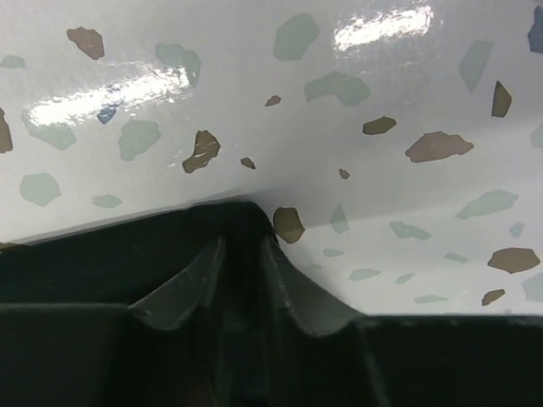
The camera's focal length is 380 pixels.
Operator: If I wanted my jaws lined up with the dark fabric at 48,280, how far would I slide sideways?
Robot: Best guess: 9.3 centimetres to the left.
Operator: Can you tell how far the dark fabric at 48,280 is from the camera?
Robot: Looks like 17.8 centimetres.
